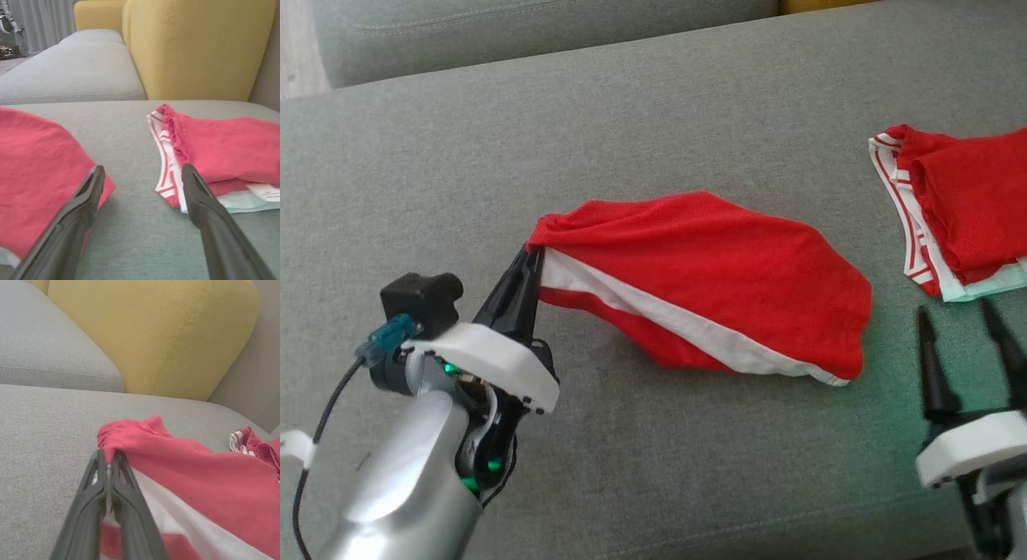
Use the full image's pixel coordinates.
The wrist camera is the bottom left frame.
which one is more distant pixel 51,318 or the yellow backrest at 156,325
pixel 51,318
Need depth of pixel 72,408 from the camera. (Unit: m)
0.314 metres
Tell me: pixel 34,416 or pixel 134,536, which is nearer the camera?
pixel 134,536
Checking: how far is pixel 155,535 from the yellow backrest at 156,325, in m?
0.617 metres
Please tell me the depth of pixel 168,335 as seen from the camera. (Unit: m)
0.594 metres
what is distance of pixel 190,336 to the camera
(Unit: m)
0.589 metres
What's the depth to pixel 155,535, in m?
0.063 metres
